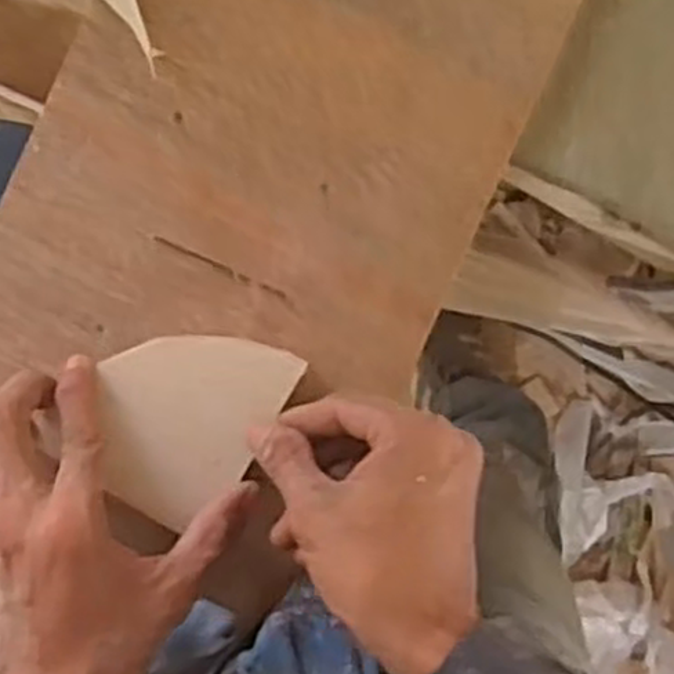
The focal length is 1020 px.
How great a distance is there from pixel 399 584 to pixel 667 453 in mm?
940

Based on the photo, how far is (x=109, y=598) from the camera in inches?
16.76

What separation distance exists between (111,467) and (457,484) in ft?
0.538

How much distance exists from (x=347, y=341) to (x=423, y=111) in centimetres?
11.5

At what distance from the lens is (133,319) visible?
49.1cm

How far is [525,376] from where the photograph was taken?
1.270 m

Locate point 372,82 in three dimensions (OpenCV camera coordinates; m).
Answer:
(0.016, -0.122, 0.484)

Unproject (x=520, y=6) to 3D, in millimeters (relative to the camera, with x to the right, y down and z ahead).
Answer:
(86, -156, 480)

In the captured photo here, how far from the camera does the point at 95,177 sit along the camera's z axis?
47.9cm

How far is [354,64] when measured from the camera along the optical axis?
1.585 feet

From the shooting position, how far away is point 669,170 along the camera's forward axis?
1.654 feet

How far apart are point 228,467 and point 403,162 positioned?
6.60 inches

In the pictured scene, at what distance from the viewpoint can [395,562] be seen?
0.408m

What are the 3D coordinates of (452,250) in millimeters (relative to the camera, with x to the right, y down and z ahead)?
(54, -42, 489)

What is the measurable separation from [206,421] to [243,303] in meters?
0.060

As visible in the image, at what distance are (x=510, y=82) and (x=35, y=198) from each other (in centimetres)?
23.3

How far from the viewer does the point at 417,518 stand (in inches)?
16.37

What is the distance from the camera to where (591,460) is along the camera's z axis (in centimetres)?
129.0
